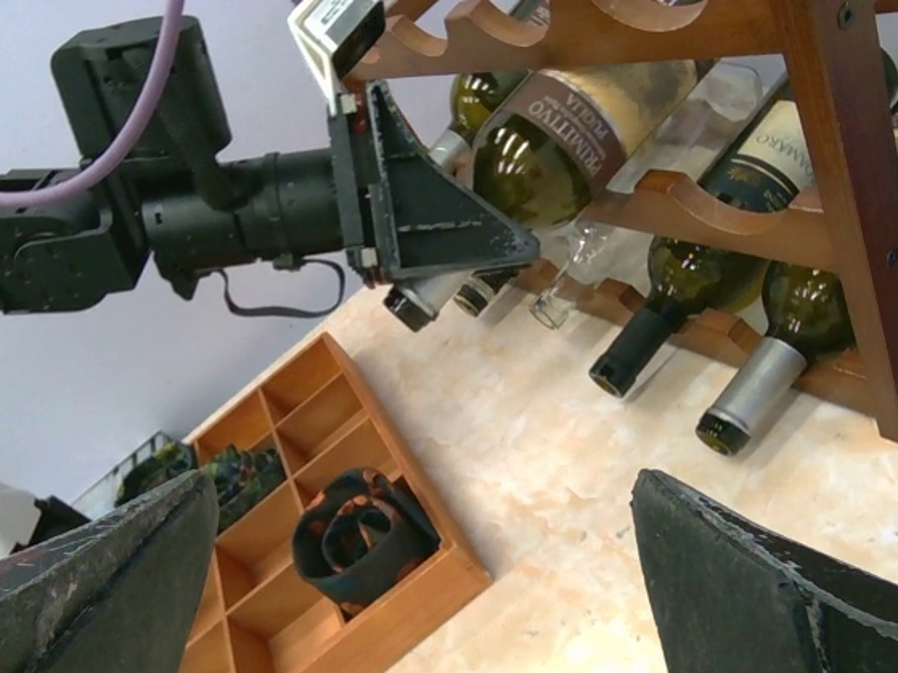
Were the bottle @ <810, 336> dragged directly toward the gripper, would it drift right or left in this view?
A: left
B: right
A
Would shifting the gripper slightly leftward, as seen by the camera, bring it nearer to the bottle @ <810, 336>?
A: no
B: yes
A
